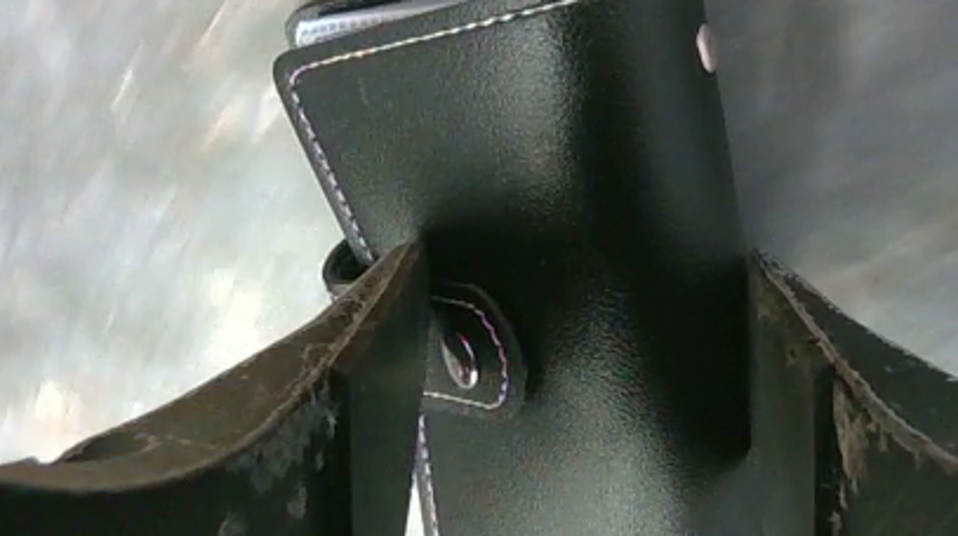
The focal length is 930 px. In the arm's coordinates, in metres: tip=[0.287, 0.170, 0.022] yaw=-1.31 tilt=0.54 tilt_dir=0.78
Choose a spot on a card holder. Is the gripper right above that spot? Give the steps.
Card holder: at (533, 299)
Where the gripper would land: (583, 267)
Gap right in the picture ≈ -0.004 m
Gap up in the picture ≈ 0.001 m
Picture right, in the arm's axes = (cos(yaw), sin(yaw)) = (cos(-1.31), sin(-1.31)) = (0.258, -0.966)
Picture up, in the arm's axes = (-sin(yaw), cos(yaw)) = (0.966, 0.258)
Move = gap right · picture right + gap up · picture up = -0.004 · (0.258, -0.966) + 0.001 · (0.966, 0.258) = (0.000, 0.004) m
New position = tip + move = (0.287, 0.170) + (0.000, 0.004) = (0.287, 0.174) m
Length of the move = √(0.000² + 0.004²) = 0.004 m
Lined up (within 0.02 m)? 0.004 < 0.02, so yes
